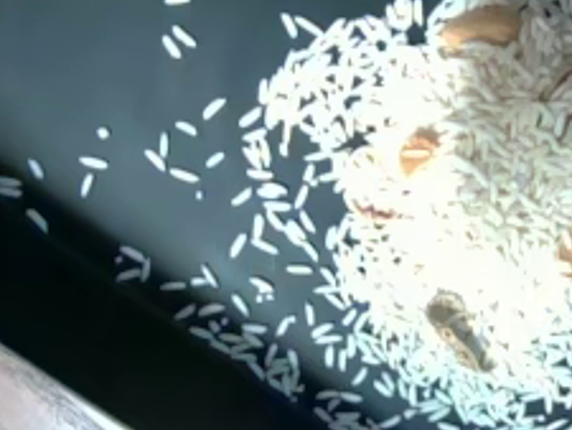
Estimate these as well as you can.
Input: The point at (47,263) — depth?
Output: 22.9 cm.
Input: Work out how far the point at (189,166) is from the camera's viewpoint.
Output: 22.2 cm.
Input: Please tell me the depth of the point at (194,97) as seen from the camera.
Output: 21.8 cm.
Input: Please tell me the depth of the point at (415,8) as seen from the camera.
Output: 20.2 cm.
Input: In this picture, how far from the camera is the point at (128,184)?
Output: 22.6 cm.
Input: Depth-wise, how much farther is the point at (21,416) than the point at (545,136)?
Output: 5.0 cm.
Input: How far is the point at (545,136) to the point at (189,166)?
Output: 9.1 cm.
